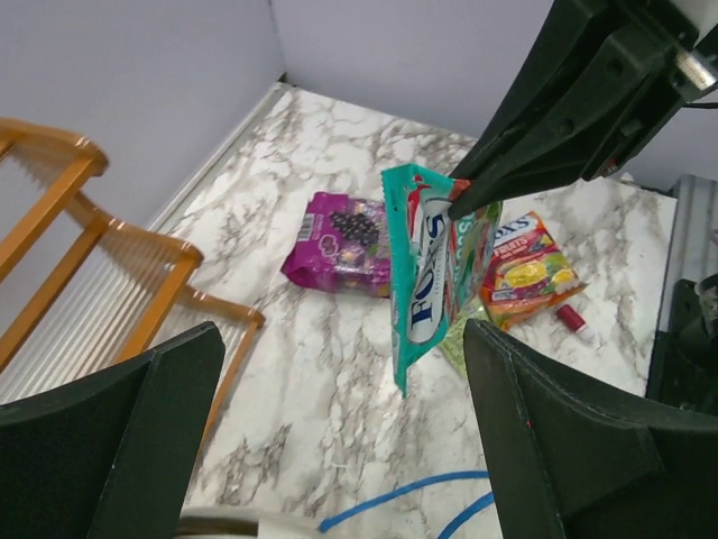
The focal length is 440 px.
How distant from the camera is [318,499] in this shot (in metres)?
0.488

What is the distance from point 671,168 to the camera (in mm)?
697

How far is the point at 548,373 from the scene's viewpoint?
95 mm

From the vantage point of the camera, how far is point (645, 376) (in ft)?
1.781

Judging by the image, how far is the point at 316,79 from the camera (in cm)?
87.6

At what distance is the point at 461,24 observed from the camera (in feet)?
2.170

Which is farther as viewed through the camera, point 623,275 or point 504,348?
point 623,275

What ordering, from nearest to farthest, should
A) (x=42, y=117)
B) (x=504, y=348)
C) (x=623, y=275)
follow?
1. (x=504, y=348)
2. (x=42, y=117)
3. (x=623, y=275)

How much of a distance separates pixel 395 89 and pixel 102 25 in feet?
1.547

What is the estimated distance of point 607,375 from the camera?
21.49 inches

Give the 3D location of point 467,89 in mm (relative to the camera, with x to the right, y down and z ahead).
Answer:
(177, -316, 743)

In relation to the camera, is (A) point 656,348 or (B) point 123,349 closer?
(B) point 123,349

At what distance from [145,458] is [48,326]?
446mm

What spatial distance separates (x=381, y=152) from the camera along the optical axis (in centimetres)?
75.6

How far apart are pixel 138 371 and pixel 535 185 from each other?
0.770 feet

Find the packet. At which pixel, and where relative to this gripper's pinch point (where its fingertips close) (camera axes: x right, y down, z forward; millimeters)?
[421,270], offset (41, -22, 107)

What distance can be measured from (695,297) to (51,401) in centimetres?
71.7

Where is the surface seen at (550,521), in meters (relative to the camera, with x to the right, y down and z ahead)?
(0.036, 0.047, 0.084)
